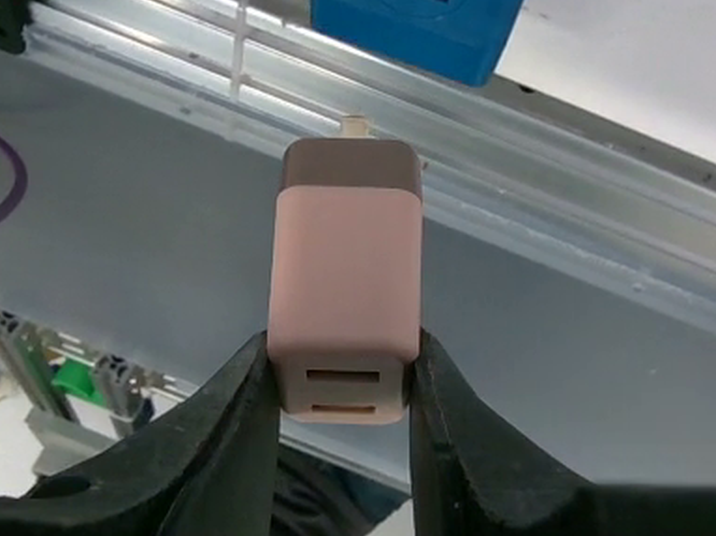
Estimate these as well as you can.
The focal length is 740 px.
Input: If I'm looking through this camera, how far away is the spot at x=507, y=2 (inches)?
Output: 7.5 inches.
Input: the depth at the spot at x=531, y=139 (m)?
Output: 0.310 metres.
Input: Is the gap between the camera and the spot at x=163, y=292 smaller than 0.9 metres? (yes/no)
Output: Yes.
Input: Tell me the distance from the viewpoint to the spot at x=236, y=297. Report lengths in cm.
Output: 53.5 centimetres.
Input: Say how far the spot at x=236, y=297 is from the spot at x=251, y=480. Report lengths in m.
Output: 0.443 metres.
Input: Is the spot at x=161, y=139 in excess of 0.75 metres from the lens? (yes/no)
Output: No.
